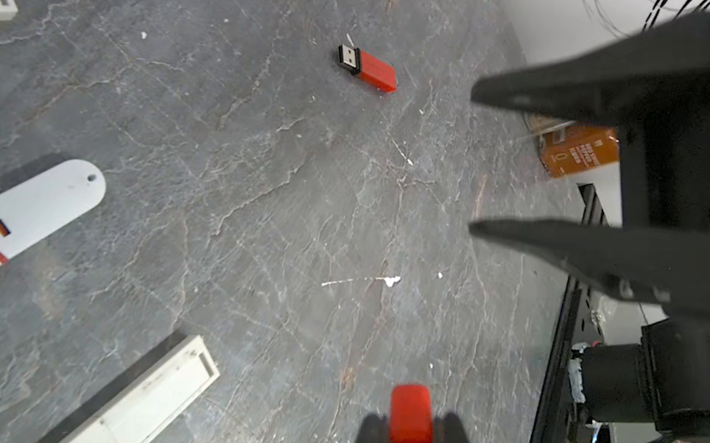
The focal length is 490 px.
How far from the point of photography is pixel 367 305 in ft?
0.955

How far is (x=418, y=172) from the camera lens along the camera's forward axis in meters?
0.356

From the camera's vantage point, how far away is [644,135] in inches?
7.25

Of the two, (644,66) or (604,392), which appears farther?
(604,392)

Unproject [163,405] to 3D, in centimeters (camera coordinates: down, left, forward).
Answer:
(5.9, 6.6, 19.3)

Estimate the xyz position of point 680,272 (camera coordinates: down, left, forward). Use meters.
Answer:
(0.014, -0.097, 0.139)

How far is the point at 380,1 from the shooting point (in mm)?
358

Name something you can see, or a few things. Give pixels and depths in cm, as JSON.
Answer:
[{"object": "red drive", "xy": [367, 69], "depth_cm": 31.9}]

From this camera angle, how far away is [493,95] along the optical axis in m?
0.169

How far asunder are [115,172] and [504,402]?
313mm

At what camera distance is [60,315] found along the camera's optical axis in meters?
0.180

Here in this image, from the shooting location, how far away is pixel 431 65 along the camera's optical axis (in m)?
0.400

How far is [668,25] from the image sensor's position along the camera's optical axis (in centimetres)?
14.5

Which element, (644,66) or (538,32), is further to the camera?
(538,32)

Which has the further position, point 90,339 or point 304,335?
point 304,335

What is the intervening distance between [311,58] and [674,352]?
1.175 feet

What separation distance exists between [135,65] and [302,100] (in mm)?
92

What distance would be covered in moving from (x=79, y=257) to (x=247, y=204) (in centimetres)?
7.3
